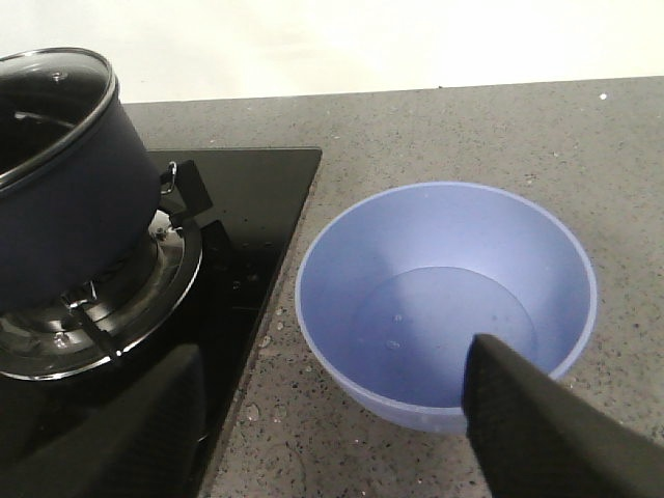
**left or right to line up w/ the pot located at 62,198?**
left

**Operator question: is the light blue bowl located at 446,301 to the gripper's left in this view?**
no

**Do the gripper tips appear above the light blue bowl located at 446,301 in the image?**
no

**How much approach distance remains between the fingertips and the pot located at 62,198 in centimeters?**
16.7

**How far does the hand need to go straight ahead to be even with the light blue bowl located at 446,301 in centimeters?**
18.7

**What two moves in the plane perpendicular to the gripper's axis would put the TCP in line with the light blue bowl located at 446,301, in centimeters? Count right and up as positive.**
7.2, -7.9

